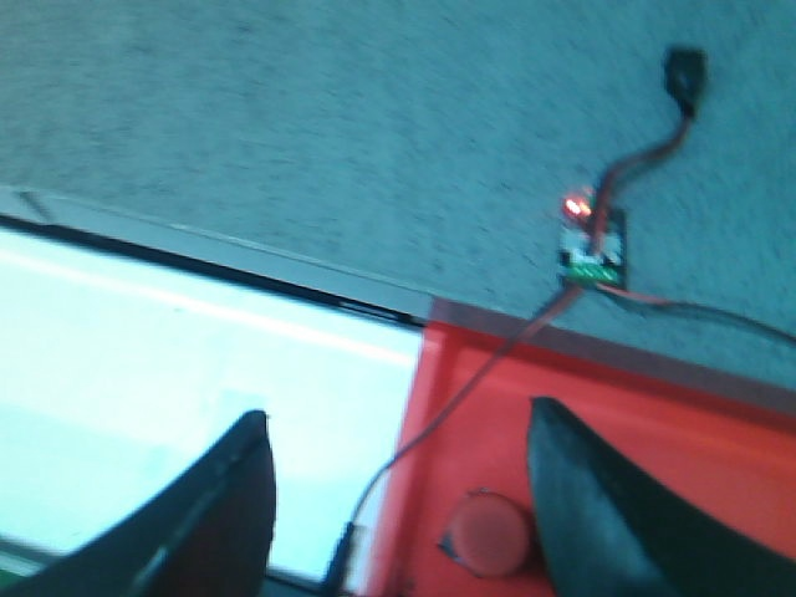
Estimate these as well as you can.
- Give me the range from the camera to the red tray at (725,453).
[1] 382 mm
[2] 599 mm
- 1
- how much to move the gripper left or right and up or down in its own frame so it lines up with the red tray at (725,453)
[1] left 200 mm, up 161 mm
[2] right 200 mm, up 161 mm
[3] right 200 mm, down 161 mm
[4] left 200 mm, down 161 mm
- 3
